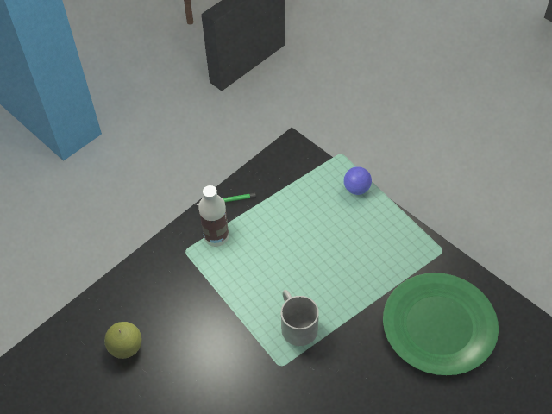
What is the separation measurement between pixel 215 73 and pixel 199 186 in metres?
0.497

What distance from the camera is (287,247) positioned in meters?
1.919

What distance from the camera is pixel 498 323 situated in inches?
69.98

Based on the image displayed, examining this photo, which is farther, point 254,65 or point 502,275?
point 254,65

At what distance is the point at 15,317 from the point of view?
274.9 centimetres

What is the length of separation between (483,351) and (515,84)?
181.9 cm

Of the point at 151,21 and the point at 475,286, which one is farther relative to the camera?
the point at 151,21

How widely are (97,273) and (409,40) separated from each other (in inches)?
63.21

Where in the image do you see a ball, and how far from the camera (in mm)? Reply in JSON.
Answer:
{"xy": [357, 180], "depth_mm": 1952}

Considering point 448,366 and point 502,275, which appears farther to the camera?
point 502,275

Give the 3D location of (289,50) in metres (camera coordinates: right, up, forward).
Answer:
(0.055, 0.645, 3.443)

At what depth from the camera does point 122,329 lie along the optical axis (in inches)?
68.04

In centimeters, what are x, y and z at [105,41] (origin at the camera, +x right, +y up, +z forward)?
(-71.3, 69.1, 349.7)

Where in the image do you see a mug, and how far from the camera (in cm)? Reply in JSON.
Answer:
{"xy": [298, 319], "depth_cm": 180.7}

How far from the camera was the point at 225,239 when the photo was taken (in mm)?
1922

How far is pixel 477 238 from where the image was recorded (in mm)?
2889

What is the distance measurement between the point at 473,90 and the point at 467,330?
1710 mm

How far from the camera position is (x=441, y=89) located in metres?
3.299

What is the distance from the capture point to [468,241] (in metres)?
2.883
